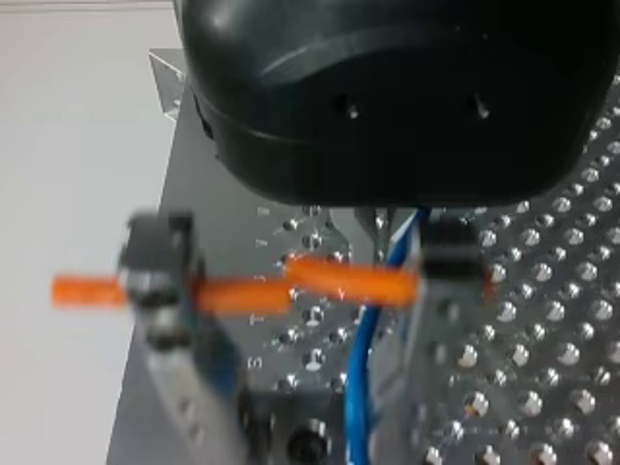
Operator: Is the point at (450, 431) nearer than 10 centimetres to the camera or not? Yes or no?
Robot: No
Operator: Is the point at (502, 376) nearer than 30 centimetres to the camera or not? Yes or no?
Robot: Yes
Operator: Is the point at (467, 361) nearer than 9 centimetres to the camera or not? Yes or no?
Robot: No
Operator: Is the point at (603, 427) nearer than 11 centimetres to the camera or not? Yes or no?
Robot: No
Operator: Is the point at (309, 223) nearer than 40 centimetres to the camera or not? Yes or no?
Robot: Yes
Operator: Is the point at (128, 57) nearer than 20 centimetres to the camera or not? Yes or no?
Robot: No
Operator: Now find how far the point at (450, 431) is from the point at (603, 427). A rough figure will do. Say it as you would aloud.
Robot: Six centimetres
